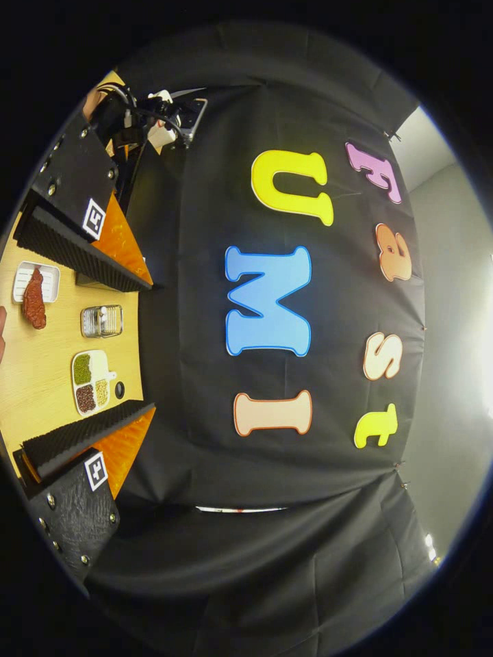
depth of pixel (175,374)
25.5 inches.
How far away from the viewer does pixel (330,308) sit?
25.0 inches.
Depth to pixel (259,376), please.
25.5 inches.
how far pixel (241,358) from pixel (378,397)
24.1 inches.
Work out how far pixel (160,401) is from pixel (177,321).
11.0 inches.
